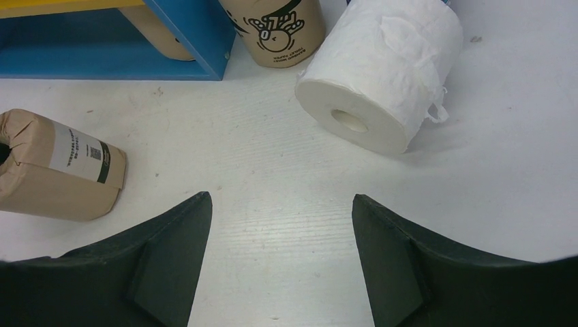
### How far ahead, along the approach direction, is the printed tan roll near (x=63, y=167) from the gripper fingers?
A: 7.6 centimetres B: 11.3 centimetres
B

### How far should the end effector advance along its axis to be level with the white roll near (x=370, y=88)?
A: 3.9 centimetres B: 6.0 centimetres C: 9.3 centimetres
C

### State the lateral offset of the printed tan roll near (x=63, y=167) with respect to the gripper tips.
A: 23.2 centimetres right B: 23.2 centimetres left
B

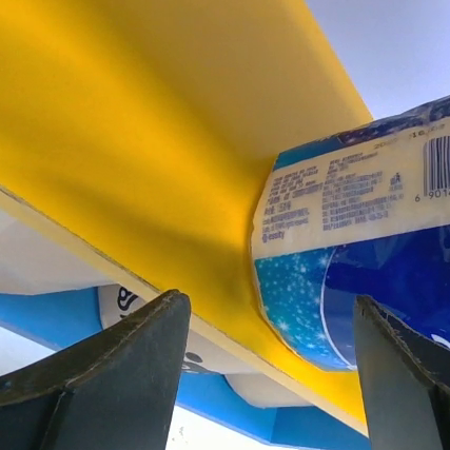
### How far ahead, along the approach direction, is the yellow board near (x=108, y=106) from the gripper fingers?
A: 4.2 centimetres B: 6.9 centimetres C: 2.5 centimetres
A

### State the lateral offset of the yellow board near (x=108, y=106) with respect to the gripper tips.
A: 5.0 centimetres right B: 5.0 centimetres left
B

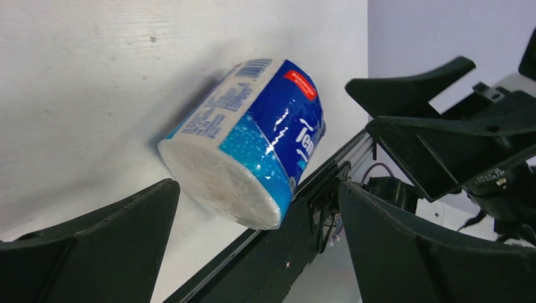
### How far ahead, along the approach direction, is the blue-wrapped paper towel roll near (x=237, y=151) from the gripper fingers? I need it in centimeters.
3.2 centimetres

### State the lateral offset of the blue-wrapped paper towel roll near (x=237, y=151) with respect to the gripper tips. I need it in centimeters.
1.4 centimetres left

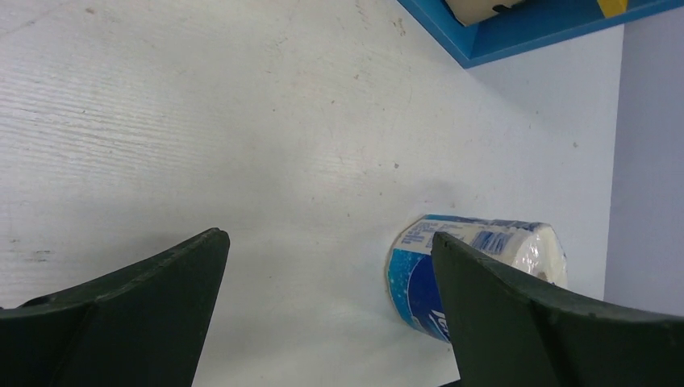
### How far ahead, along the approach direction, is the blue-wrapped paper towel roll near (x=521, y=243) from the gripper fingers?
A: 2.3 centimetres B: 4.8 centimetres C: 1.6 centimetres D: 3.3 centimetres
B

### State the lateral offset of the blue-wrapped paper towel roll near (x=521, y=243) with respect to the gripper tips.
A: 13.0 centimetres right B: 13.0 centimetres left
A

